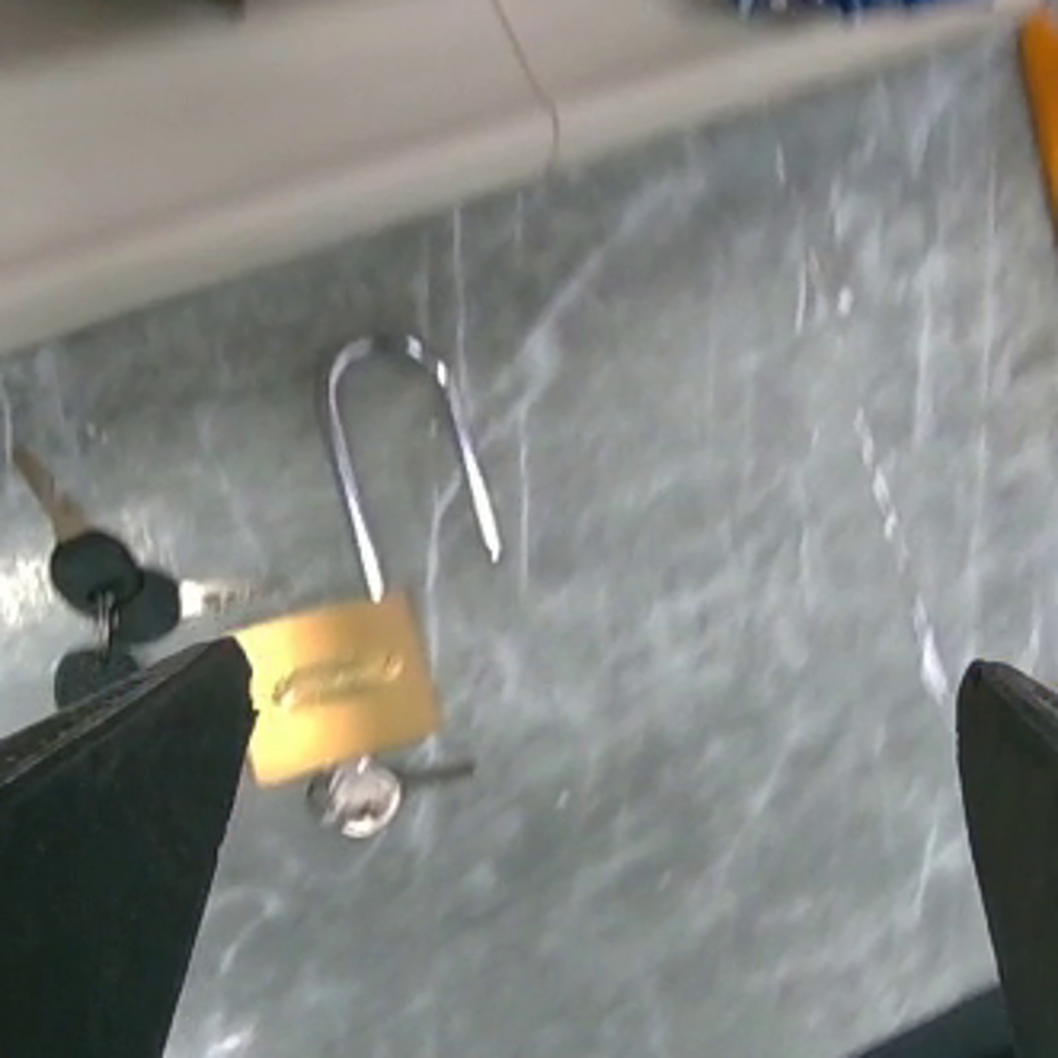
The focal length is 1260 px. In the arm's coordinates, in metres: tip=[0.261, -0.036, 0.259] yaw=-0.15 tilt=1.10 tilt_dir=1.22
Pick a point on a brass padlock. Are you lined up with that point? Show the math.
Brass padlock: at (340, 672)
Where the gripper would land, going straight down: (344, 732)
Error right in the picture ≈ -0.003 m
Error up in the picture ≈ 0.018 m
Picture right, in the arm's axes = (cos(yaw), sin(yaw)) = (cos(-0.15), sin(-0.15)) = (0.989, -0.149)
Picture up, in the arm's axes = (-sin(yaw), cos(yaw)) = (0.149, 0.989)
Move = error right × picture right + error up × picture up = -0.003 × (0.989, -0.149) + 0.018 × (0.149, 0.989) = (0.000, 0.018) m
New position = tip + move = (0.261, -0.036) + (0.000, 0.018) = (0.261, -0.018) m
Length of the move = √(0.000² + 0.018²) = 0.018 m
Lined up (within 0.02 m)? 0.018 < 0.02, so yes
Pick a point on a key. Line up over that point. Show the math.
Key: at (91, 560)
Where the gripper would land, going straight down: (344, 732)
Error right in the picture ≈ -0.073 m
Error up in the picture ≈ 0.047 m
Picture right, in the arm's axes = (cos(yaw), sin(yaw)) = (cos(-0.15), sin(-0.15)) = (0.989, -0.149)
Picture up, in the arm's axes = (-sin(yaw), cos(yaw)) = (0.149, 0.989)
Move = error right × picture right + error up × picture up = -0.073 × (0.989, -0.149) + 0.047 × (0.149, 0.989) = (-0.065, 0.057) m
New position = tip + move = (0.261, -0.036) + (-0.065, 0.057) = (0.196, 0.021) m
Length of the move = √((-0.065)² + 0.057²) = 0.086 m
Lined up before the move (within 0.02 m)? 0.086 ≥ 0.02, so no
